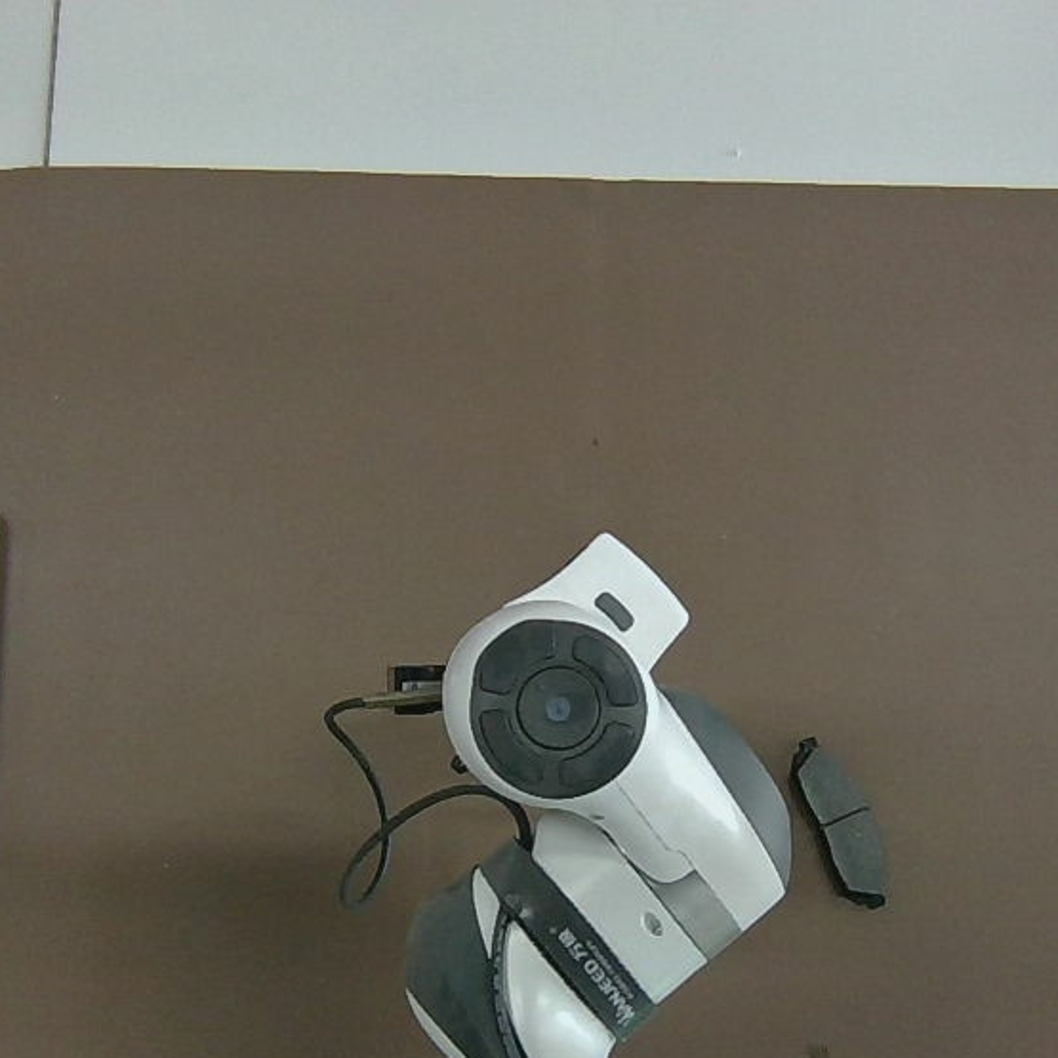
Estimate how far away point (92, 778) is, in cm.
86.5
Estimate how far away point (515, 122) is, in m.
0.938
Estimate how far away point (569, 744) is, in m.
0.502
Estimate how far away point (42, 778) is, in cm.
86.1
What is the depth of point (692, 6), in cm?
96.1
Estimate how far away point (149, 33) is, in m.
0.946
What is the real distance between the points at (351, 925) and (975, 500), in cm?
51.0
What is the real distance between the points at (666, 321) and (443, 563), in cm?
23.3
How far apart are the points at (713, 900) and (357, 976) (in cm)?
37.9
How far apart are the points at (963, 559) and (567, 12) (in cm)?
49.4
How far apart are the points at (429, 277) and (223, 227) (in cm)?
15.0
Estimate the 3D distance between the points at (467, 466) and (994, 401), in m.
0.371
